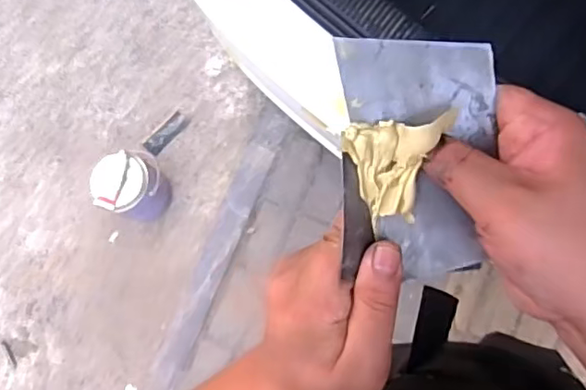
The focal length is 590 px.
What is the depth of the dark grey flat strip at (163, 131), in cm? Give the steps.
Edges: (147, 152), (185, 114)
Real size ≈ 14.9 cm
Apparent size = √((185 − 147)² + (152 − 114)²) = 54 px
Distance = focal length × real size ÷ apparent size = 590 × 14.9 ÷ 54 = 162.8 cm
